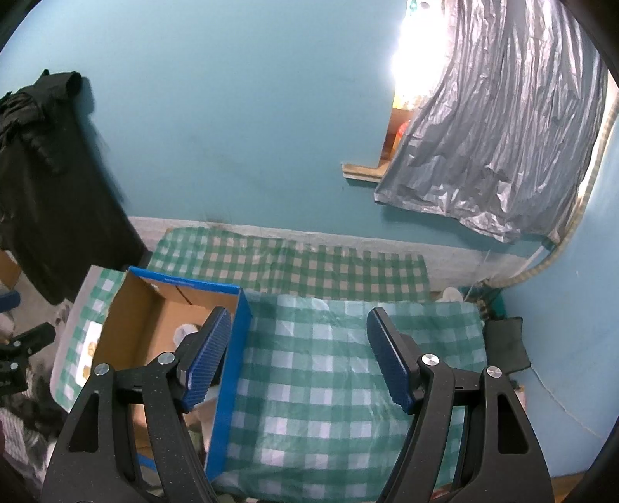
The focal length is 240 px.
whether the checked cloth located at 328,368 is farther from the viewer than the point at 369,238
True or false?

false

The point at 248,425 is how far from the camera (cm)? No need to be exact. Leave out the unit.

30

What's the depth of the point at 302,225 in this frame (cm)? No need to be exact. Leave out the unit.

90

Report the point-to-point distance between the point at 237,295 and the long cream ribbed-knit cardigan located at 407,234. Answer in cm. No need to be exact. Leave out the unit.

not found

